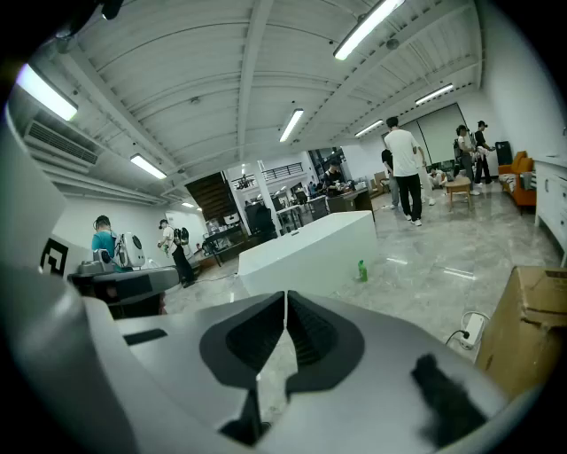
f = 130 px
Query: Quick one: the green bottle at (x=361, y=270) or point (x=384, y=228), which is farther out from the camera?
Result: Point (x=384, y=228).
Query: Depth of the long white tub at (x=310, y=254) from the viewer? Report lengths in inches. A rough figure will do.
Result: 43 in.
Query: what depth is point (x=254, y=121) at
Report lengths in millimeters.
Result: 2484 mm.
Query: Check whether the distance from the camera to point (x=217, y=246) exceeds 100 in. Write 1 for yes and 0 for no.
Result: 1
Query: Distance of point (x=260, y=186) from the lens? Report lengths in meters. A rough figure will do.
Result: 4.13 m.
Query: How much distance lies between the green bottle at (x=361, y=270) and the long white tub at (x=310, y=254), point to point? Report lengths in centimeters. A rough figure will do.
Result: 55 cm.
